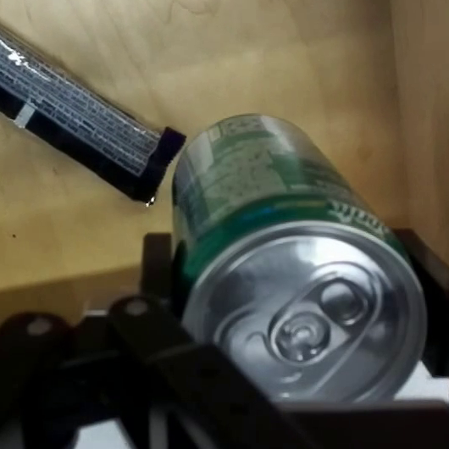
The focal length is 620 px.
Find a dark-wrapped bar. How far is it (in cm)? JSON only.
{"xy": [38, 95], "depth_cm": 31.5}
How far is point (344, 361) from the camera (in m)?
0.142
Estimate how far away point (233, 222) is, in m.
0.142
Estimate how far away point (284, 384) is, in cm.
14.2
